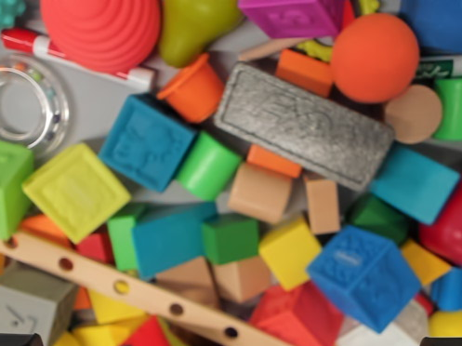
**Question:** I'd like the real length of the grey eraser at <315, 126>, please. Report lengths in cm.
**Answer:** 12.9

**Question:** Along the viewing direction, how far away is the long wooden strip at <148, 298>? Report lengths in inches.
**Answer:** 15.8

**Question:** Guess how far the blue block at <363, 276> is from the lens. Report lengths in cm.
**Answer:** 34.6

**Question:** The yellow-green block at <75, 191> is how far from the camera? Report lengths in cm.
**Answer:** 36.2

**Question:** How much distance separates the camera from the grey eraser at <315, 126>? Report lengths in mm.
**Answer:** 349

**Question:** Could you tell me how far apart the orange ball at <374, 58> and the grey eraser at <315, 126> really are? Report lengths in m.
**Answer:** 0.061

